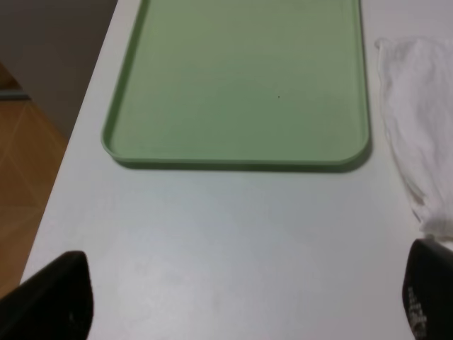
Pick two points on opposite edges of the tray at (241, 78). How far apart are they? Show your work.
True size ≈ 25.5 cm
Edges: (117, 85), (365, 85)
Size in pixels = 365 - 117 = 248 px
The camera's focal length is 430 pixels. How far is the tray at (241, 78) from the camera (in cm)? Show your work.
Distance = focal length * true size / size in pixels = 430 * 25.5 / 248 = 44.2 cm
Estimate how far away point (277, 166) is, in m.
0.391
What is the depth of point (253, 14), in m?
0.494
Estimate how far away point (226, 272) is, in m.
0.347
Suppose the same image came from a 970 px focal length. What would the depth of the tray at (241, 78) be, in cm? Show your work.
Distance = focal length * true size / size in pixels = 970 * 25.5 / 248 = 99.7 cm
